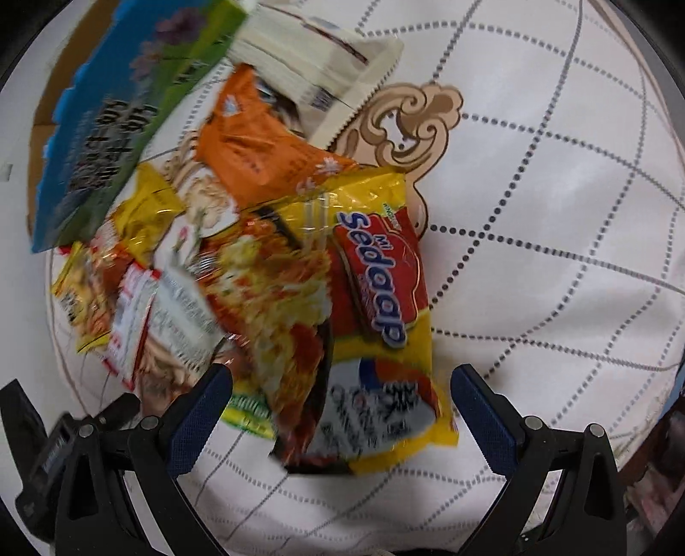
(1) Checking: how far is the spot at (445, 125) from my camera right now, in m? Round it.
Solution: 0.09
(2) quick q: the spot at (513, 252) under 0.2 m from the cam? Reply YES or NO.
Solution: YES.
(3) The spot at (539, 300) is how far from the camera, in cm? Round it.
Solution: 10
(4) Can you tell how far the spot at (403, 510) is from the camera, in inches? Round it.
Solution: 5
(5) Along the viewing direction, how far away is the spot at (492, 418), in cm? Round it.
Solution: 7
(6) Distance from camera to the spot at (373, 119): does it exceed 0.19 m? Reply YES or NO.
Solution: NO.
